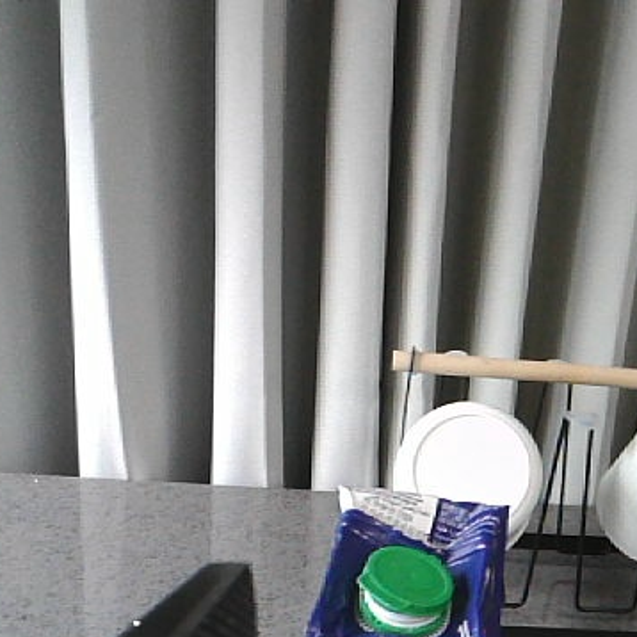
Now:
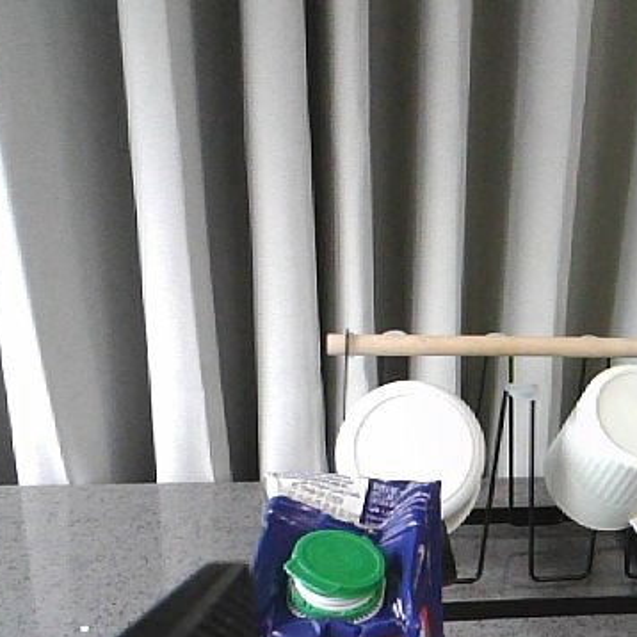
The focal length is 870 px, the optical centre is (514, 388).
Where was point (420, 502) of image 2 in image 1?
[489, 526]
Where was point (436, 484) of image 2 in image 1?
[504, 509]
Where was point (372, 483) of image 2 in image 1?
[441, 502]
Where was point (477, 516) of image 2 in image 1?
[527, 541]
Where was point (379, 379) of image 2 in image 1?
[437, 398]
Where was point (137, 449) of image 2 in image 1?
[196, 449]
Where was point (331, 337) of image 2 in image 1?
[396, 353]
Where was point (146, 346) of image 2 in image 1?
[213, 349]
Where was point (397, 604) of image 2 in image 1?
[463, 625]
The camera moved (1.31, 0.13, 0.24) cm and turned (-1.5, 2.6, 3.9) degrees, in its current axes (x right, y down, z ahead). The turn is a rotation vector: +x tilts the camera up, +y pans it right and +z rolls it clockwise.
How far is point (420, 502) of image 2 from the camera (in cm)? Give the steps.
In image 1: (489, 526)
Lens distortion: small
Without the rotation = (489, 526) rotated by (1.5, -2.6, -3.9) degrees = (458, 506)
Parallax in x = 458 − 420 = 38 px
Pixels from centre = 458 − 514 = -56 px
Depth = (focal length × move right − pixels from centre × move ahead) ÷ parallax = (870 × 1.31 − (-56) × 0.24) ÷ 38 = (1139.7 − (-13.44)) ÷ 38 = 1153.14 ÷ 38 = 30.3 cm
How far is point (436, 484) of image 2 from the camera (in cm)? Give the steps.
In image 1: (504, 509)
Lens distortion: small
Without the rotation = (504, 509) rotated by (1.5, -2.6, -3.9) degrees = (472, 488)
Parallax in x = 472 − 436 = 36 px
Pixels from centre = 472 − 514 = -42 px
Depth = (focal length × move right − pixels from centre × move ahead) ÷ parallax = (870 × 1.31 − (-42) × 0.24) ÷ 36 = (1139.7 − (-10.08)) ÷ 36 = 1149.78 ÷ 36 = 31.9 cm
